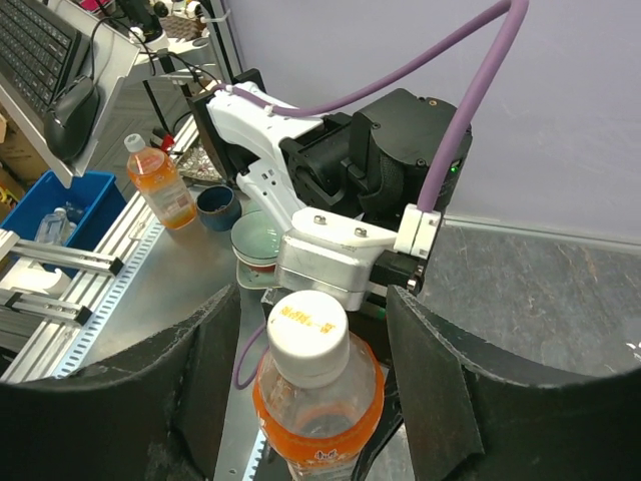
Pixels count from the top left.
the white cap located at (307, 331) L-R distance from jaws: Left 2 mm
the tiny bottle located at (318, 395) side-to-side offset: Right 2 mm
